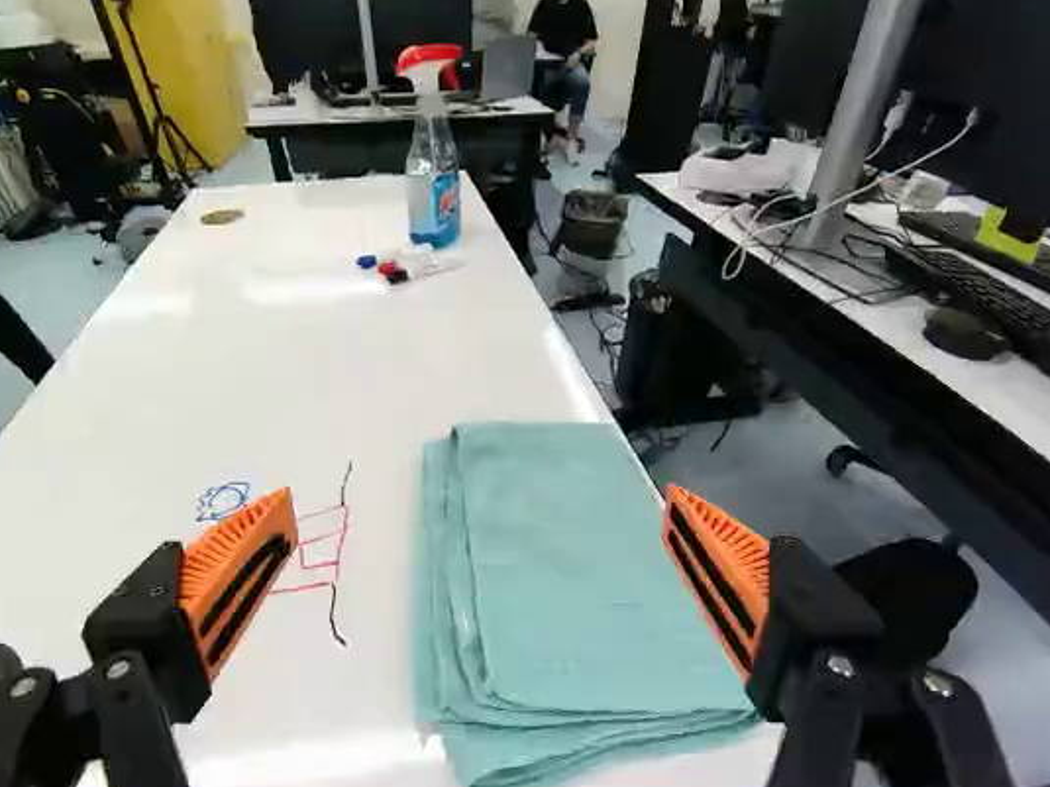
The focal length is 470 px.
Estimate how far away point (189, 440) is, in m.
0.445
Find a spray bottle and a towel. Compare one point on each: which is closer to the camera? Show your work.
Spray bottle: at (430, 193), depth ~ 70.0 cm
Towel: at (564, 585), depth ~ 31.6 cm
Compare the depths: 31.6 < 70.0
Closer: towel
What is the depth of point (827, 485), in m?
1.361
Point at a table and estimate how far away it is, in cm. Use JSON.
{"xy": [203, 397], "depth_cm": 49.3}
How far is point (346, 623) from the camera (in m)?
0.313
